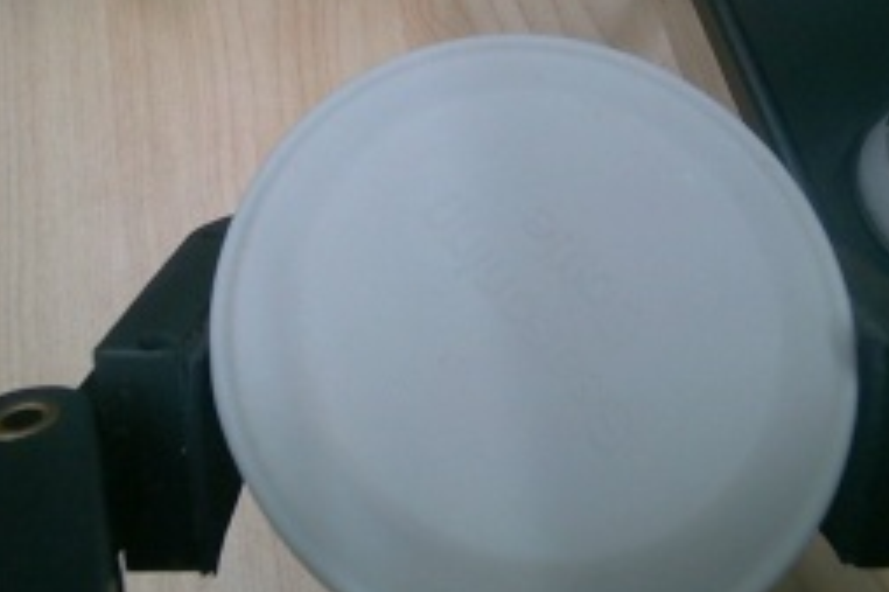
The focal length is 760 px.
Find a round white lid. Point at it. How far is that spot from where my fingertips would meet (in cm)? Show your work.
Where the fingertips would meet: pixel (481, 267), depth ≈ 11.2 cm
Round white lid: pixel (533, 362), depth ≈ 7.0 cm
Forward = object depth - fingertip depth = 7.0 - 11.2 = -4.2 cm
Right of the fingertips ≈ 0.1 cm
Down from the fingertips ≈ 0.6 cm
Distance = sqrt(forward^2 + right^2 + down^2) = sqrt((-4.2)^2 + 0.1^2 + 0.6^2) = 4.2 cm
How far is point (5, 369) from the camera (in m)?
0.192
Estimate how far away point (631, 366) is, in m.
0.070
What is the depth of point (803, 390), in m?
0.070
